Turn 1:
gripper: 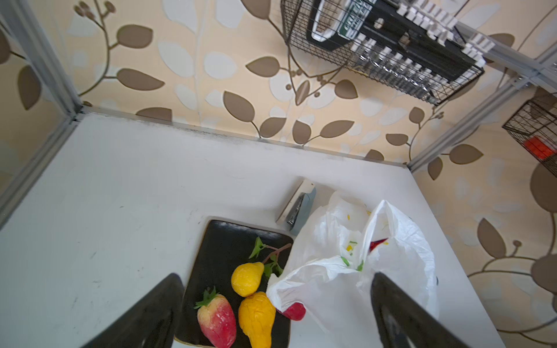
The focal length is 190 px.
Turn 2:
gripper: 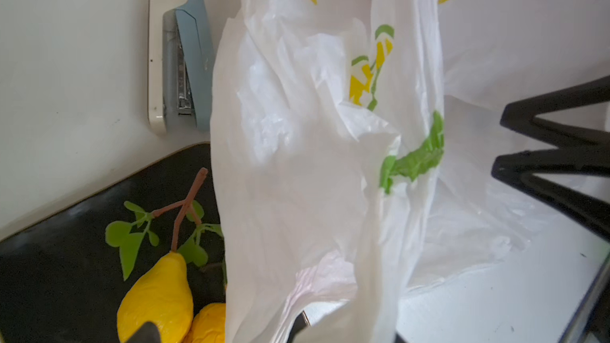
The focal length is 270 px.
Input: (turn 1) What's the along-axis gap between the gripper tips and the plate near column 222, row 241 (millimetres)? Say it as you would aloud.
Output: two hundred fifty millimetres
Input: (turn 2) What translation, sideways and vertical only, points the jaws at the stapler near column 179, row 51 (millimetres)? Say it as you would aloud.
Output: seventy-nine millimetres left, eighty-one millimetres up
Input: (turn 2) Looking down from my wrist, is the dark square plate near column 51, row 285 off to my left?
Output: yes
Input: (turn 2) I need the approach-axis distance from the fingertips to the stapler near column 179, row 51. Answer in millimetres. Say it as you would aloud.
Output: two hundred fifteen millimetres
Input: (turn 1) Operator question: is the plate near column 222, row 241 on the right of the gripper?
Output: no
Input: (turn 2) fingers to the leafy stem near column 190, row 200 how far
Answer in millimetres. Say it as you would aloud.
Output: one hundred thirty-three millimetres
